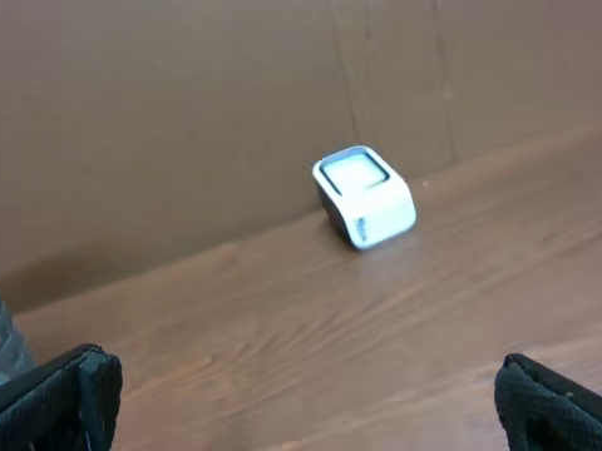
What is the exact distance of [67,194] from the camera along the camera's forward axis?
59.5 centimetres

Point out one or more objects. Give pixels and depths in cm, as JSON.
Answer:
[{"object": "scanner", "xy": [365, 198], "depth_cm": 48.5}]

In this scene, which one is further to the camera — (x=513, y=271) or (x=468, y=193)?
(x=468, y=193)

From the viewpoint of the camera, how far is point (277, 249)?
57.2cm

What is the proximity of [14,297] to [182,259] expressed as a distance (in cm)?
28.2

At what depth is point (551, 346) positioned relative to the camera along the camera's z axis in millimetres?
300

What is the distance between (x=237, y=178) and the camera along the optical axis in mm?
617

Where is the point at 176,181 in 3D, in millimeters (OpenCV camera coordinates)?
(-186, -66, 608)

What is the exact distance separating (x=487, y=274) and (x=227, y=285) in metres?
0.31

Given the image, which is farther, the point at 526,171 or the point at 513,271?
the point at 526,171

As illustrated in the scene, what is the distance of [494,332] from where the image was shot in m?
0.33

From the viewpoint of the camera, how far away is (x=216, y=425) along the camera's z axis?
0.33 m

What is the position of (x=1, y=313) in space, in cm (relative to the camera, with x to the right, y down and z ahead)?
(-27.3, 8.1, 36.9)

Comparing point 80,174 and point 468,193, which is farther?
point 80,174

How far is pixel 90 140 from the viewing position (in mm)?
569

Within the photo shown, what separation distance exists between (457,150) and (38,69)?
60.4 centimetres

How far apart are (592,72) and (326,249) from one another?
0.51m

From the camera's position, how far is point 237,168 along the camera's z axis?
0.61 m
